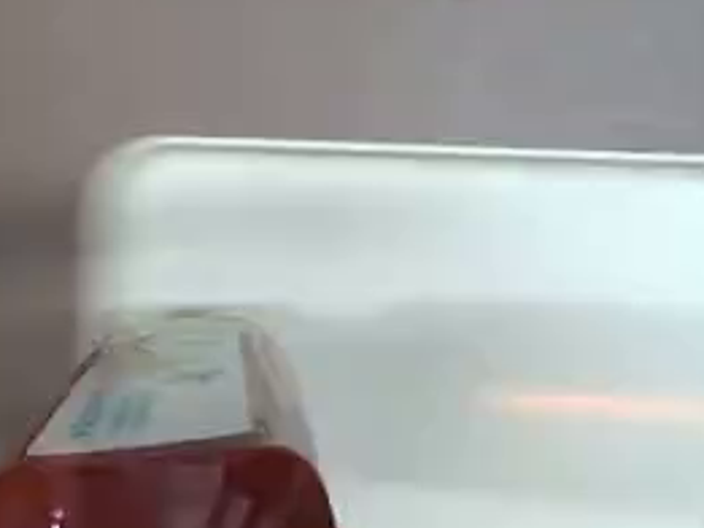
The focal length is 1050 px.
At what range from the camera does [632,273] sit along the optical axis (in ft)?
1.362

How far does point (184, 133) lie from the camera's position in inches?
16.61

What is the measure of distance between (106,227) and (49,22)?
0.086m

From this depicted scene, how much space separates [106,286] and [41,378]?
0.166ft

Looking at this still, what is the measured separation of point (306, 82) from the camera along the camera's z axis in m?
0.417

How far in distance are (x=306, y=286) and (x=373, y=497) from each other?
91mm

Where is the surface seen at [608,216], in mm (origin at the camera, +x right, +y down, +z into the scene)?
(95, -17, 414)

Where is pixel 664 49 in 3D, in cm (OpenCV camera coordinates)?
(11.3, -7.7, 40.9)

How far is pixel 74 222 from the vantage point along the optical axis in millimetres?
428

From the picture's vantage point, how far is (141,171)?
0.423 metres

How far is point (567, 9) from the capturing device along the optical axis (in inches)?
16.12

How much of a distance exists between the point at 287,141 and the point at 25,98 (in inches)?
4.35

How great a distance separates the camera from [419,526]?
429 millimetres

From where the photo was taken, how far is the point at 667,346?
41.6 cm

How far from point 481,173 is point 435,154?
0.74 inches

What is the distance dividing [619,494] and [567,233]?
0.106m

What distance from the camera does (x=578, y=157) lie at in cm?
41.1

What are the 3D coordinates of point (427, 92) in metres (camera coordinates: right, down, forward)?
(0.028, -0.065, 0.415)
